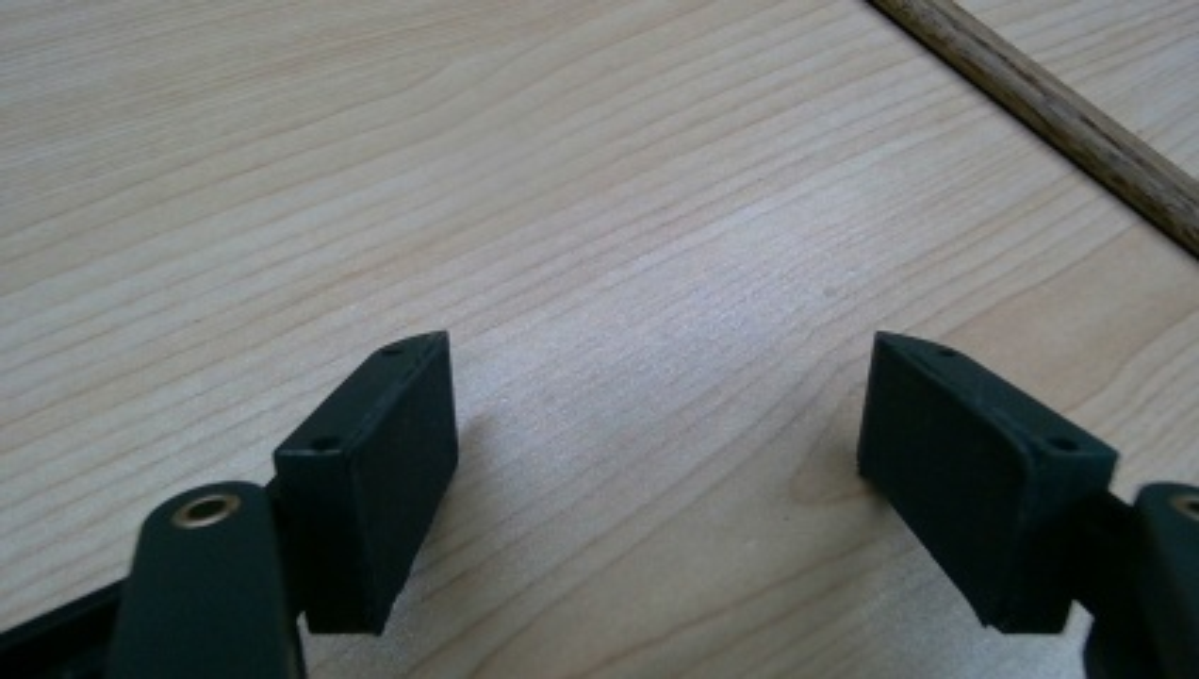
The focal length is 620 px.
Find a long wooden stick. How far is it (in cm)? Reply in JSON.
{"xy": [1104, 148], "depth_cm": 13.6}
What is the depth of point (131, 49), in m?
0.159
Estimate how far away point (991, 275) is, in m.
0.126
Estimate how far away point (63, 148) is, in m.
0.142
